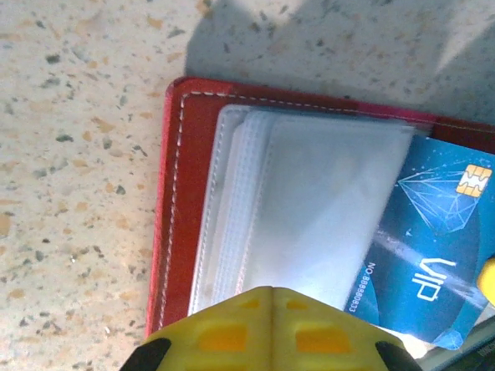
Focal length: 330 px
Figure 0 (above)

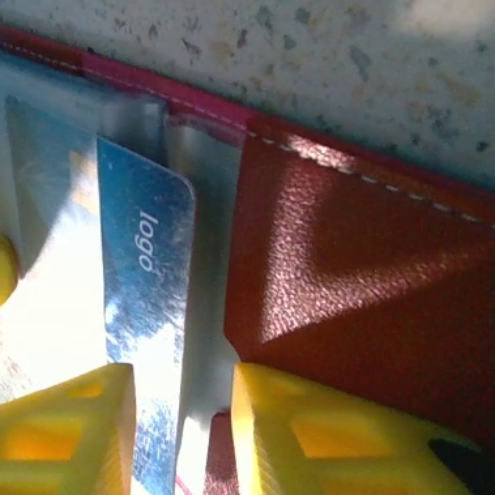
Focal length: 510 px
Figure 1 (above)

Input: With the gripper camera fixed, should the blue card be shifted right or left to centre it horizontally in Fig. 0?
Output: Left.
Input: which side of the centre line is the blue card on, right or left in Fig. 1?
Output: Left.
